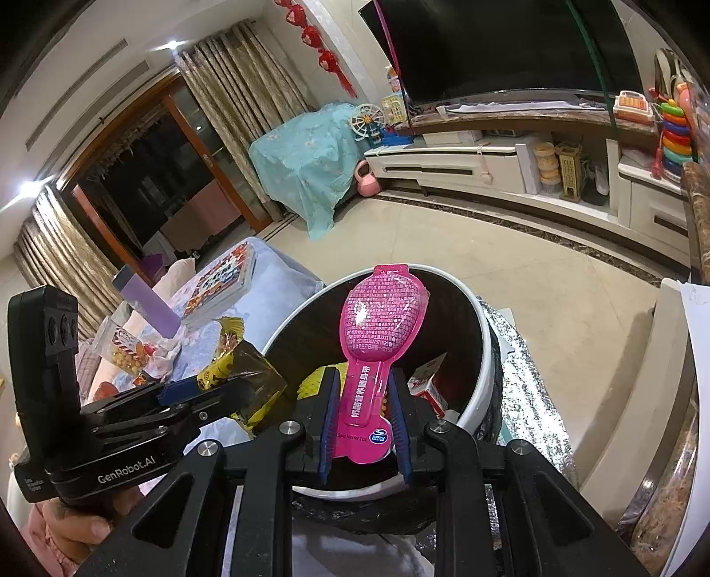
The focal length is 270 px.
Between the surface at (458, 347) and the surface at (364, 96), the greater distance from the camera belongs to the surface at (364, 96).
Seen from the camera, of the surface at (434, 119) and the surface at (326, 124) the further one is the surface at (326, 124).
The z-distance from the camera to the surface at (529, 404) is 0.344 meters.
From where the picture was taken, the surface at (496, 138) is about 0.862 meters away.
The camera is separated from the surface at (399, 167) by 1.424 meters.
Measured in 3D, the distance from the surface at (399, 167) to the surface at (529, 404) is 1.431 meters.
